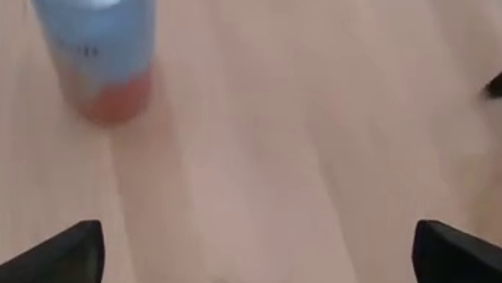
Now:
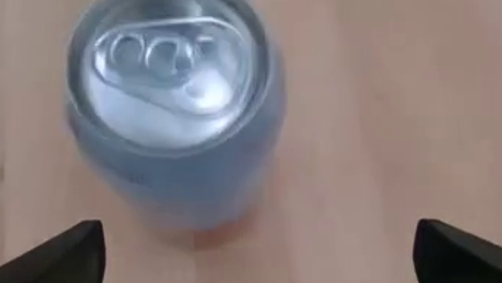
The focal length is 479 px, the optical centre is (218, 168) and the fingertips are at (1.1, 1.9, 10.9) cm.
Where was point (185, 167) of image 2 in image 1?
[99, 20]
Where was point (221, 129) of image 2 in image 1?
out of view
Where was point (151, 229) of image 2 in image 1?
[75, 103]
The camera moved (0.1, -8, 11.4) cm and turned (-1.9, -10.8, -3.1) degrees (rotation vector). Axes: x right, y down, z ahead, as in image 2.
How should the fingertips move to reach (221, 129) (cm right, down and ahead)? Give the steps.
Match in image 1: out of view, so can't triangulate
Depth ≈ 13.2 cm
Right of the camera = (x − centre x) × depth / focal length = (221 − 218) × 13.2 / 479 = 0.1 cm
Down from the camera = (y − centre y) × depth / focal length = (129 − 168) × 13.2 / 479 = -1.1 cm
Offset = (right, down, depth) − fingertips = (0.1, -1.1, 13.2) − (1.1, 1.9, 10.9) = (-1.0, -3.0, 2.3) cm
Would closing now pinch that exact spot? no
